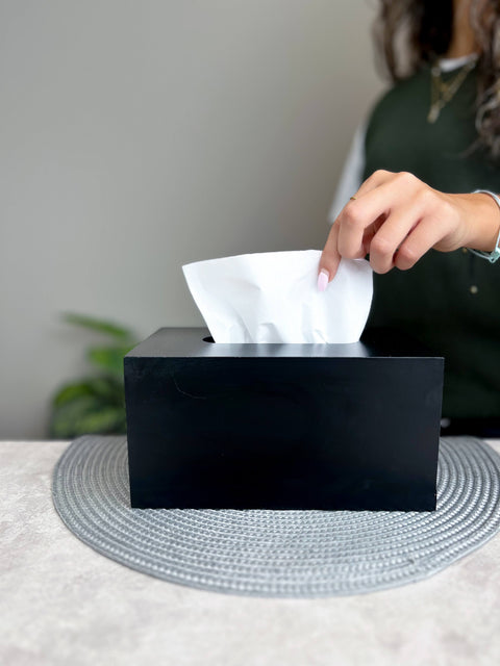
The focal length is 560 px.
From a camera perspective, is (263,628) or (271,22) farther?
(271,22)

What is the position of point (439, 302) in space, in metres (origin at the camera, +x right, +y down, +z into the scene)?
(0.35, -0.06, 1.04)

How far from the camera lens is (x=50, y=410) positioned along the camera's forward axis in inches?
74.5

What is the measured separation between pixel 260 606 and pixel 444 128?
92 cm

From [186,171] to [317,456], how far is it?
1.33 m

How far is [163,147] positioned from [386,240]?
50.7 inches

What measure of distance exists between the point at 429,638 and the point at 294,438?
0.68 feet

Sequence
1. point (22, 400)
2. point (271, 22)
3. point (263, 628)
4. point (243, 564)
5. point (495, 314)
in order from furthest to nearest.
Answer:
point (22, 400) → point (271, 22) → point (495, 314) → point (243, 564) → point (263, 628)

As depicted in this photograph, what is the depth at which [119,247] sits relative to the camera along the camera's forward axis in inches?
69.2

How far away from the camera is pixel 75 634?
14.6 inches

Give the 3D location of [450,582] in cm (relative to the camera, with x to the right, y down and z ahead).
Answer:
(15, 19, 43)

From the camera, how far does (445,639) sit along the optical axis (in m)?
0.37

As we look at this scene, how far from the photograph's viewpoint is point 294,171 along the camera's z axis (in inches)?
65.4

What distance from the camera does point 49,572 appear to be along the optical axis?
444 mm

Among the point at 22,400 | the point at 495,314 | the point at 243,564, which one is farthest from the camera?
the point at 22,400

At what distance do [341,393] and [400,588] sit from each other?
172 millimetres

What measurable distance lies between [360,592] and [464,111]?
912mm

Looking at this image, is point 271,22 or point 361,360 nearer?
point 361,360

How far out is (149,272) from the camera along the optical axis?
1765 mm

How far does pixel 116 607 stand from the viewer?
401 mm

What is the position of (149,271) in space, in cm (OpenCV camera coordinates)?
(-31, -19, 176)

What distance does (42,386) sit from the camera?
1879 mm
